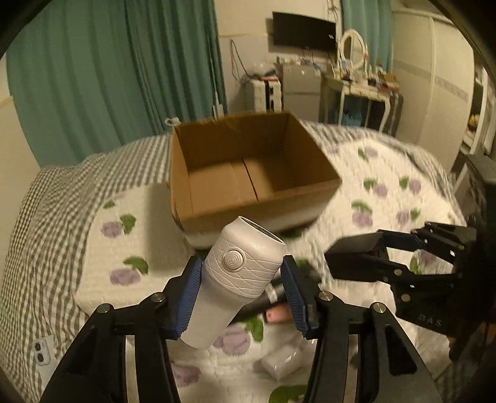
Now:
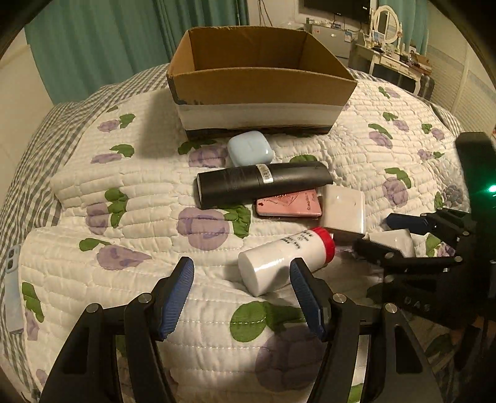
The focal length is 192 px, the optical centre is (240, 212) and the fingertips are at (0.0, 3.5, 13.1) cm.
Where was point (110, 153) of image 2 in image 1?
[126, 268]
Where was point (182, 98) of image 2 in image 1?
[188, 229]
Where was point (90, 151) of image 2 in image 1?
[103, 262]
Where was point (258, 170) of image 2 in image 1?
[266, 293]
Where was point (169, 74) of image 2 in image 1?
[173, 212]
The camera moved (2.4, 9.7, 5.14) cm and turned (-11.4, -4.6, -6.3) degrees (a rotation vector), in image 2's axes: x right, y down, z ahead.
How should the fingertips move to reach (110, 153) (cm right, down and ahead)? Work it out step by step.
In image 1: (126, 268)
Lens distortion: too large to triangulate
Depth ≈ 21.1 cm
Right of the camera ≈ -18.0 cm
Down from the camera ≈ -8.2 cm
From the fingertips = (right, down, depth) - fingertips = (-18.0, -8.2, 21.1) - (0.0, 3.5, 13.1) = (-18.0, -11.7, 8.0) cm
If I closed now, would that point be between the fingertips? no
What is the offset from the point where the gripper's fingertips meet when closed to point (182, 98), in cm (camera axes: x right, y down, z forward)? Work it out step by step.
In image 1: (188, 229)
Lens distortion: too large to triangulate
Depth ≈ 16.8 cm
Right of the camera ≈ -6.1 cm
Down from the camera ≈ -11.9 cm
From the fingertips = (right, down, depth) - fingertips = (-6.1, -11.9, 16.8) - (0.0, 3.5, 13.1) = (-6.1, -15.4, 3.7) cm
If I closed now, would that point be between the fingertips? no
